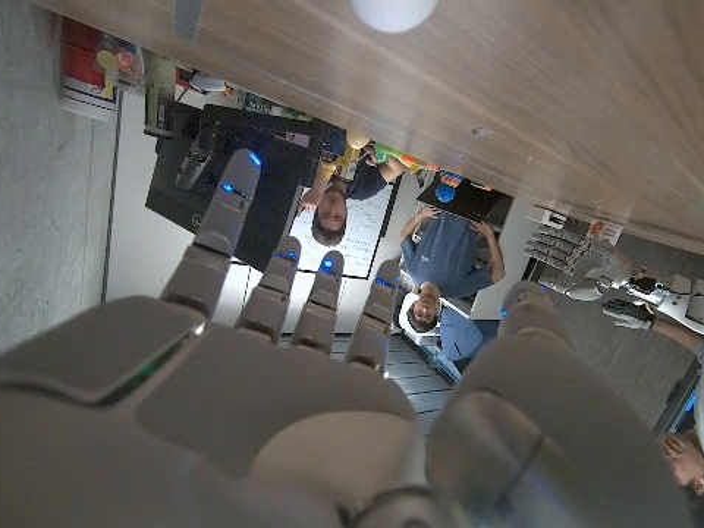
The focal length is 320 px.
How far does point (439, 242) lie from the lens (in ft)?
7.61

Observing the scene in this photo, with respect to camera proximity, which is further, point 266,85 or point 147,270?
point 147,270

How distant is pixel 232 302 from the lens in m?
2.67

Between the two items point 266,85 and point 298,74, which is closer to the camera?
point 298,74

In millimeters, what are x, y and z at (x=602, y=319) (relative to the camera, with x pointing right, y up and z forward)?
(1669, -339, 2060)

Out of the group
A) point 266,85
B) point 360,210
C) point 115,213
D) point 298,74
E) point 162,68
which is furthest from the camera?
point 360,210

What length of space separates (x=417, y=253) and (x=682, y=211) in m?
2.06

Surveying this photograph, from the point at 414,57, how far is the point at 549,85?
0.272 ft

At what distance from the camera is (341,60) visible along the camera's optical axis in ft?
0.88

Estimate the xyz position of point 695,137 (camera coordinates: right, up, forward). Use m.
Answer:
(0.202, 0.069, 0.180)

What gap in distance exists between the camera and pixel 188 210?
3.742ft

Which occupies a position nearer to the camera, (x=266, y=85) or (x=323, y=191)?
(x=266, y=85)

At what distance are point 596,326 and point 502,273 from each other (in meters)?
0.68

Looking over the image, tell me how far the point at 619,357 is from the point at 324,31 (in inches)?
98.63

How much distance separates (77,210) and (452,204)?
4.495ft

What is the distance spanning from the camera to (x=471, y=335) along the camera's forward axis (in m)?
2.45

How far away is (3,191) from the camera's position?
2.079 feet

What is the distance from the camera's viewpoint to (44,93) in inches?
31.10

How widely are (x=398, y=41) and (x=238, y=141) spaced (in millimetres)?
954

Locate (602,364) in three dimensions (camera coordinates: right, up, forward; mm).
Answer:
(1638, -607, 2014)

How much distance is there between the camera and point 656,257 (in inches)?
72.43

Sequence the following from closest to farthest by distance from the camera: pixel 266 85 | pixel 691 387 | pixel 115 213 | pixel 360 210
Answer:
pixel 266 85 < pixel 691 387 < pixel 115 213 < pixel 360 210

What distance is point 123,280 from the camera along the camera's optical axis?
230.1 centimetres
